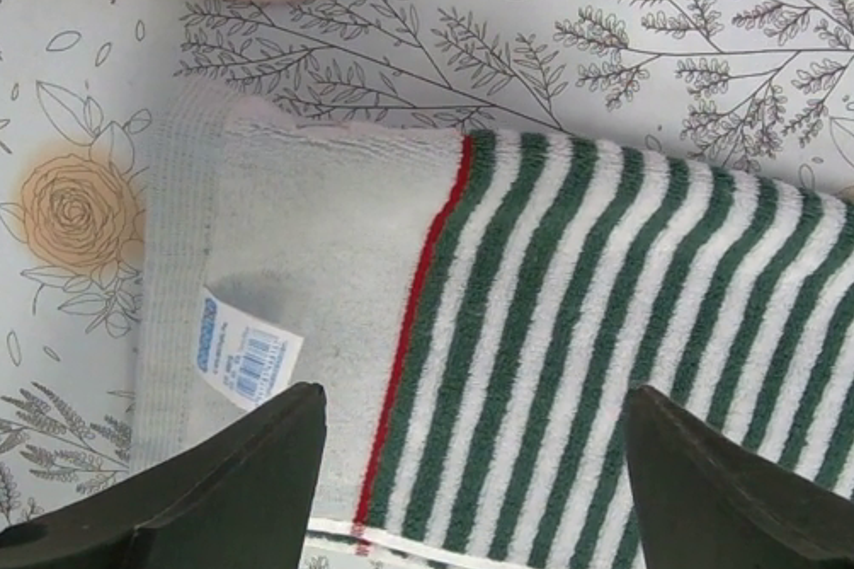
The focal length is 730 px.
(1) How far back from the lens is the label in cm? Reply in plain English.
Solution: Somewhere near 26.4 centimeters.
(2) Tell me how much farther the gripper must advance to line up with the towel at <506, 273>. I need it in cm. Reply in plain English.
Solution: Still 9.2 centimeters.
(3) How much do the fingers need to go left or right to get in line with the label in cm? Reply in plain English.
Solution: Roughly 8.3 centimeters to the left for the label.
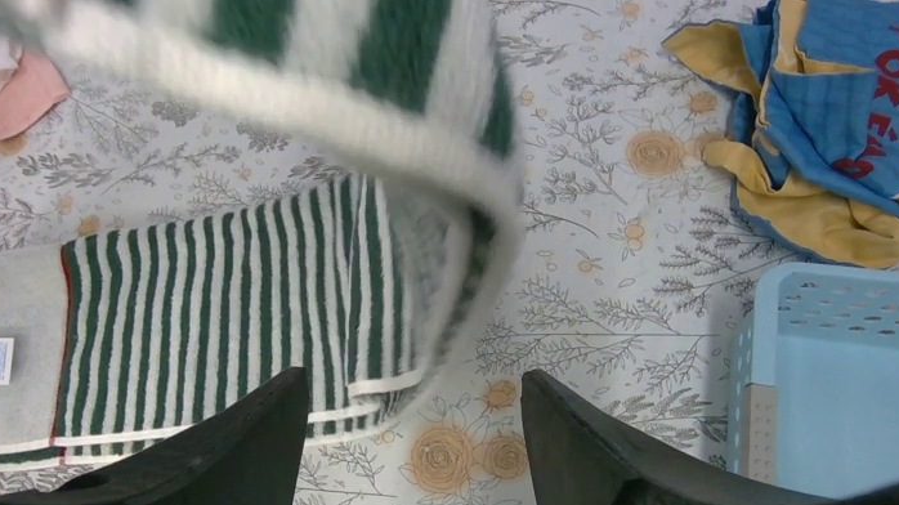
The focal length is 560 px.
(4) How far back from the lens is the towel at <340, 281> in cm? Reply in plain English.
Solution: Somewhere near 41.3 centimeters.
(5) Tell me how much farther the gripper must advance to line up with the blue basket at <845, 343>. I need it in cm. Reply in plain English.
Solution: Still 11.8 centimeters.
(6) How much do the fingers need to go left or right to get in line with the blue basket in cm? Reply in plain English.
Solution: Roughly 25.9 centimeters to the right for the blue basket.
